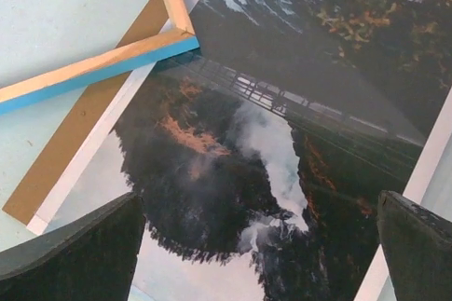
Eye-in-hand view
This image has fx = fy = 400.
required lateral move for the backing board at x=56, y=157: left
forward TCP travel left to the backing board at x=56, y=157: 154 millimeters
